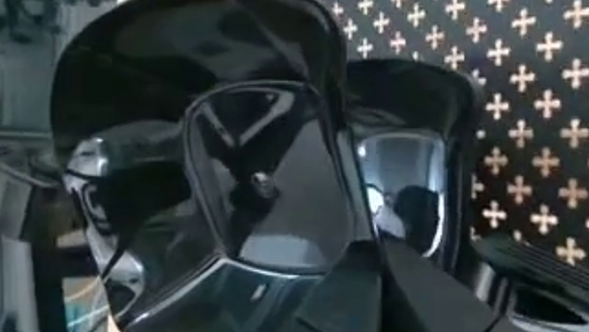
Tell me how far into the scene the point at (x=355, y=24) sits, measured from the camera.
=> About 213 millimeters
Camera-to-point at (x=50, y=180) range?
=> About 529 millimeters
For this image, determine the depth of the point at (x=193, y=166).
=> About 139 millimeters
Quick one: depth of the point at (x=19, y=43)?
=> About 3308 millimeters
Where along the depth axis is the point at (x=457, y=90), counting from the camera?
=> About 143 millimeters
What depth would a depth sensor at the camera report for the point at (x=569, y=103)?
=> About 150 millimeters
